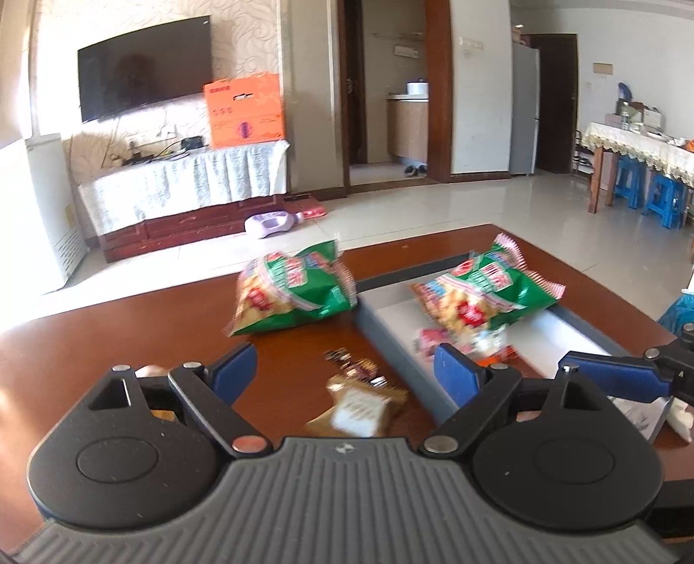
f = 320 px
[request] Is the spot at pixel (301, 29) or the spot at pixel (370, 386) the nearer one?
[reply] spot at pixel (370, 386)
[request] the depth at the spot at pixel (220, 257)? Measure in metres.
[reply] 1.55
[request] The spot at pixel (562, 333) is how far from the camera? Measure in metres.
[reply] 0.27
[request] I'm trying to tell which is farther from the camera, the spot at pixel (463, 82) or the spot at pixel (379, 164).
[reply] spot at pixel (379, 164)
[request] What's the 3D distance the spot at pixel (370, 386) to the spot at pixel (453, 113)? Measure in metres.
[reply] 2.82
